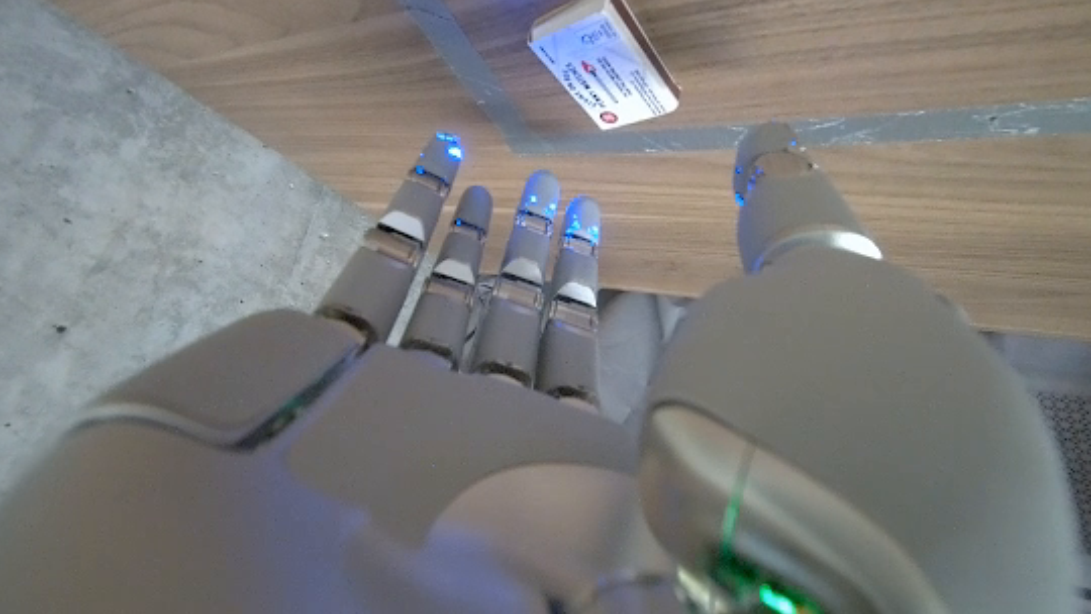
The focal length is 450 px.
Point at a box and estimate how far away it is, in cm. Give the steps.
Pixel: (588, 43)
Edge pixels: (567, 4), (637, 120)
Size in the image = sqrt((637 - 567)**2 + (120 - 4)**2) = 135 px
True size ~ 5.3 cm
Distance from the camera = focal length * true size / size in the image = 450 * 5.3 / 135 = 17.7 cm
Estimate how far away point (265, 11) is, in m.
0.207
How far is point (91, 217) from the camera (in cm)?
27.0
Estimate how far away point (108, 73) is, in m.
0.272
